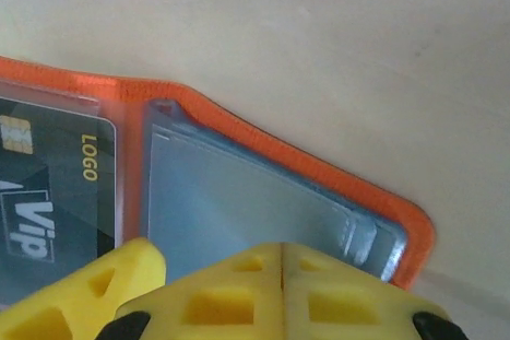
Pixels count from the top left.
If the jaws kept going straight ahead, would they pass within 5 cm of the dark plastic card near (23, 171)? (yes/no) no
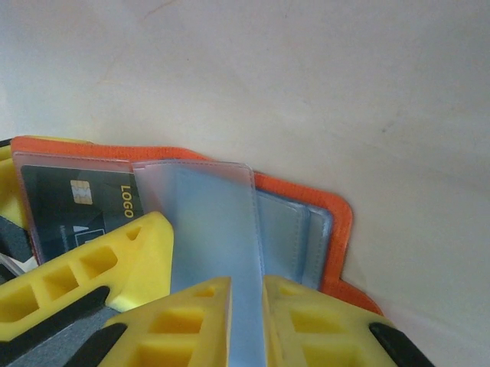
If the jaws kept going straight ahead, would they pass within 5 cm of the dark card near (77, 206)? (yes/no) no
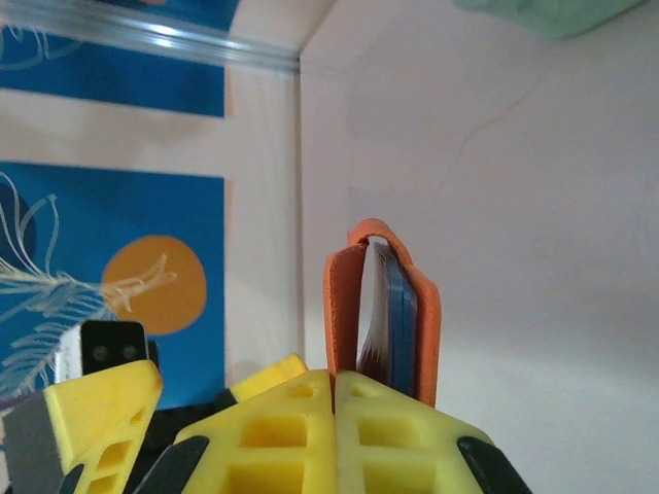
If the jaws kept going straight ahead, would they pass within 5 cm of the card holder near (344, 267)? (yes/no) yes
